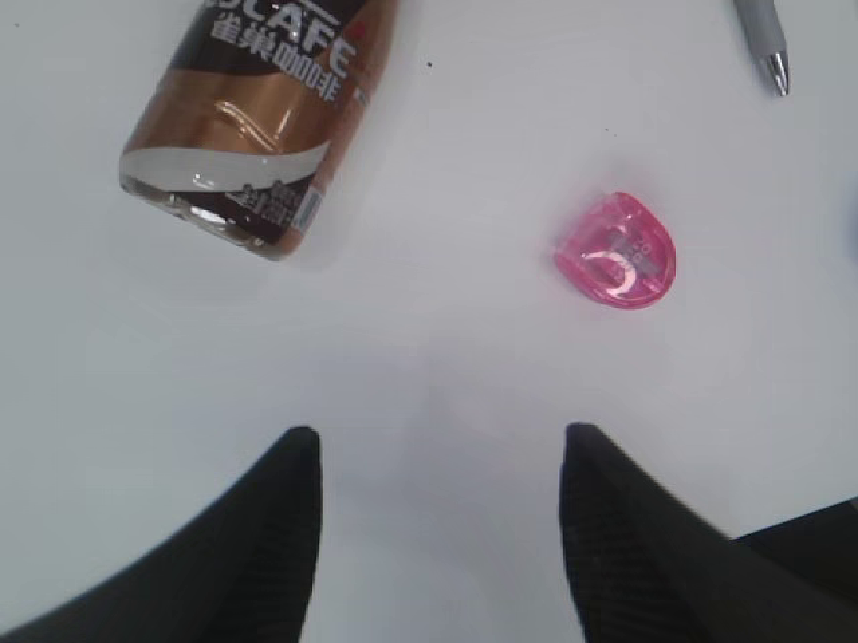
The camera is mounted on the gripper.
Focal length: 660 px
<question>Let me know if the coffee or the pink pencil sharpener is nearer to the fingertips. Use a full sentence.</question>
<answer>Weighing the coffee against the pink pencil sharpener, the one closer to the hand is the coffee.</answer>
